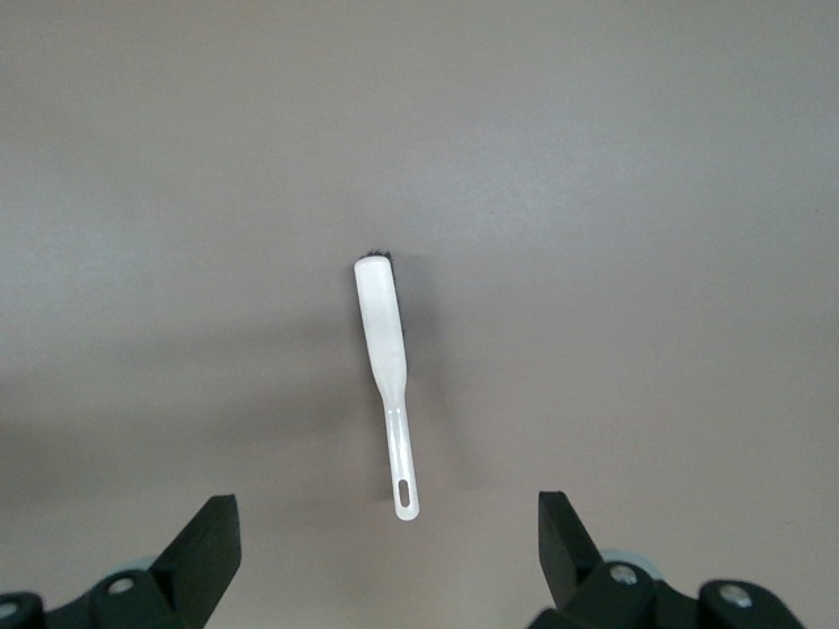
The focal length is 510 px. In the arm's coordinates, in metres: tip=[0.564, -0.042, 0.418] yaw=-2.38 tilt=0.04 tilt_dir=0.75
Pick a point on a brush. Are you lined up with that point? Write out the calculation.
Brush: at (374, 269)
Going straight down, the gripper lands at: (423, 326)
Offset right in the picture ≈ -0.048 m
Offset up in the picture ≈ 0.067 m
Picture right, in the arm's axes = (cos(yaw), sin(yaw)) = (cos(-2.38), sin(-2.38)) = (-0.724, -0.690)
Picture up, in the arm's axes = (-sin(yaw), cos(yaw)) = (0.690, -0.724)
Move = offset right × picture right + offset up × picture up = -0.048 × (-0.724, -0.690) + 0.067 × (0.690, -0.724) = (0.081, -0.015) m
New position = tip + move = (0.564, -0.042) + (0.081, -0.015) = (0.645, -0.057) m
Length of the move = √(0.081² + (-0.015)²) = 0.082 m
Lined up (within 0.02 m)? 0.082 ≥ 0.02, so no
